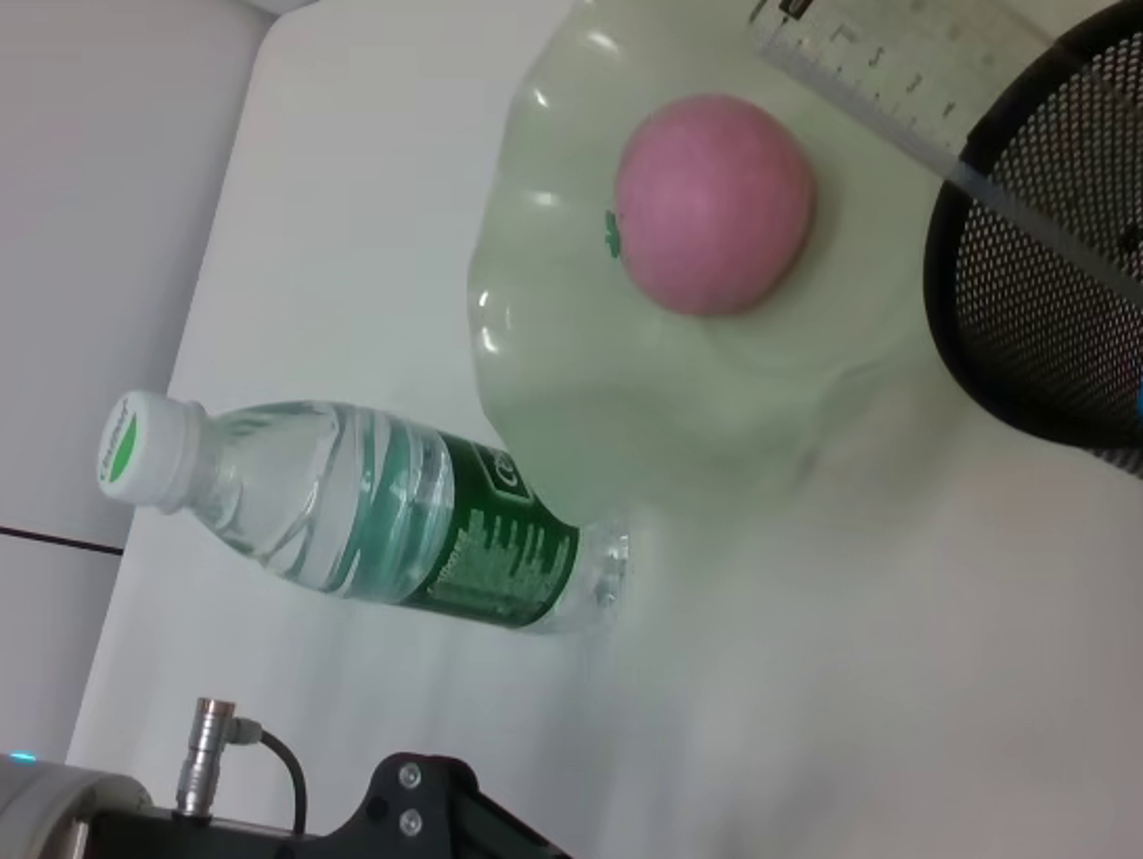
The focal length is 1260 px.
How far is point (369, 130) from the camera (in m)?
0.665
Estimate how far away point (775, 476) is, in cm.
39.8
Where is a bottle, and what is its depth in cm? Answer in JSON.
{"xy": [365, 503], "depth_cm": 37.5}
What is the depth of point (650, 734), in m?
0.415
